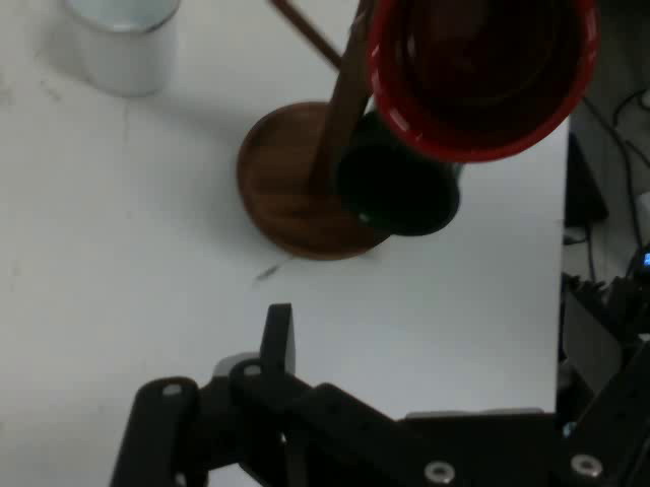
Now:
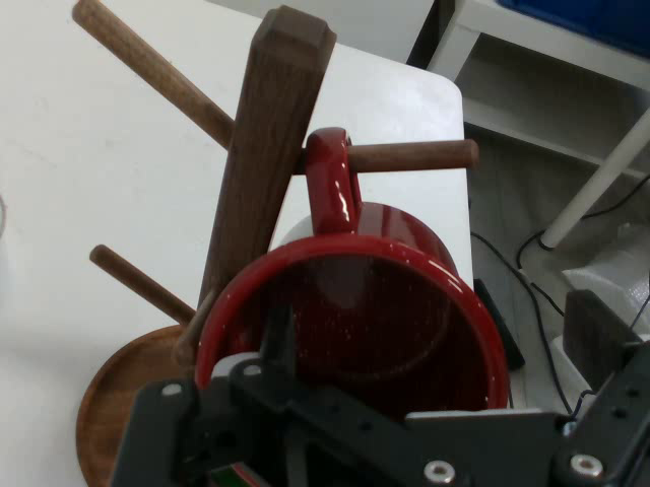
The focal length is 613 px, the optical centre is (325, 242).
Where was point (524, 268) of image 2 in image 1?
[620, 126]
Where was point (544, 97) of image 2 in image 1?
out of view
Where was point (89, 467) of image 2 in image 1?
[247, 197]
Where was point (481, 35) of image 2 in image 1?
out of view
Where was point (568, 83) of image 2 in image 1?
out of view
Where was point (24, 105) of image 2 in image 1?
out of view
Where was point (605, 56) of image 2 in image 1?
out of view
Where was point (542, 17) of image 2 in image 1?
out of view
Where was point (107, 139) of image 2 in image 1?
out of view
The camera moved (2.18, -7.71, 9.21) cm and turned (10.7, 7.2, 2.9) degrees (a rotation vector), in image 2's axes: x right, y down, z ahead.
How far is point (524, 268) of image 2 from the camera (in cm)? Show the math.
Same point in image 1: (620, 126)
Lens distortion: small
Corrected for the turn = (620, 126) rotated by (-10.7, -7.2, -2.9) degrees = (523, 233)
Parallax in y = 233 - 268 = -35 px
Pixels from centre = 233 - 242 = -9 px
Depth = (focal length · move down - pixels from centre · move ahead) / parallax = (613 · (-7.71) - (-9) · 9.21) / (-35) = (-4726.23 - (-82.89)) / (-35) = -4643.34 / (-35) = 132.7 cm
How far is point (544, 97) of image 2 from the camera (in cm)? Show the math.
Same point in image 1: out of view, so can't triangulate
Depth ≈ 136.6 cm
